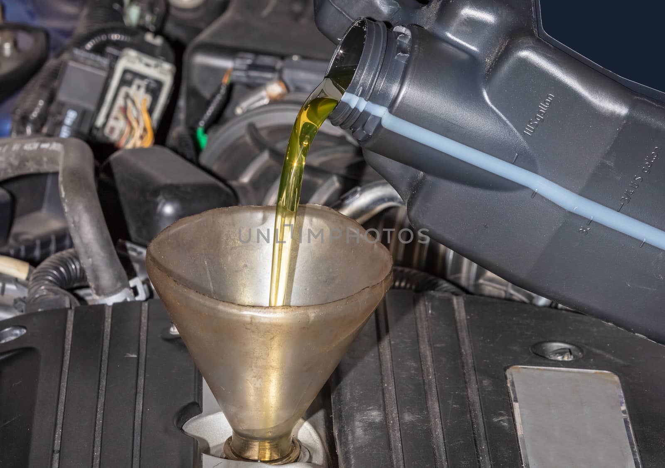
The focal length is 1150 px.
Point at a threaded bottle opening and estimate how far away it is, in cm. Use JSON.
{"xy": [356, 65], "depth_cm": 59.9}
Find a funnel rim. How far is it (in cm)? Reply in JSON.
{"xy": [255, 307], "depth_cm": 56.3}
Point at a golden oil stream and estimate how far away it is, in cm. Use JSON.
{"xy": [295, 176], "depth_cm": 65.9}
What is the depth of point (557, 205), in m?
0.62
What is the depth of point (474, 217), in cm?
63.9
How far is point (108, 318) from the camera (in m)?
0.75
